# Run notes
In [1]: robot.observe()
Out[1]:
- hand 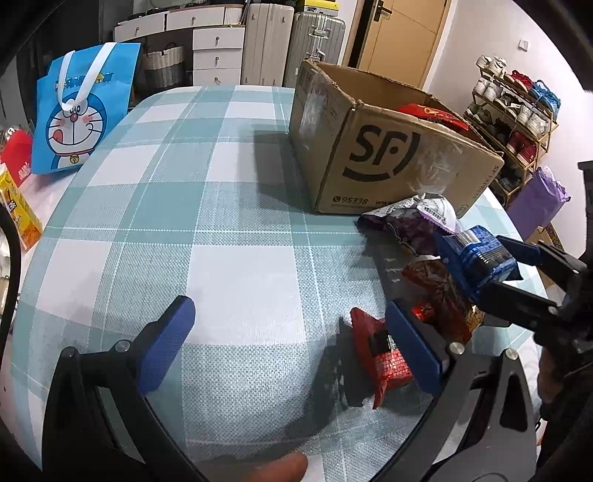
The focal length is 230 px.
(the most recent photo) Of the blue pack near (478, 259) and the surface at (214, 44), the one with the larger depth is the surface at (214, 44).
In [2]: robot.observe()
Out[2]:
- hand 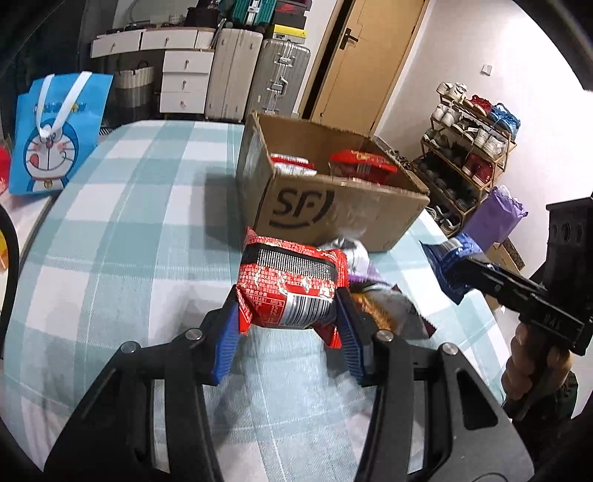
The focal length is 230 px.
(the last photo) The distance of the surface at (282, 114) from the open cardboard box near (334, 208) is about 161 centimeters.
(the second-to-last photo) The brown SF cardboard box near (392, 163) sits 16 centimeters from the camera.
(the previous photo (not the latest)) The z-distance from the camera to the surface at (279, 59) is 124 centimeters.
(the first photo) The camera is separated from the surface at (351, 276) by 17 centimeters.
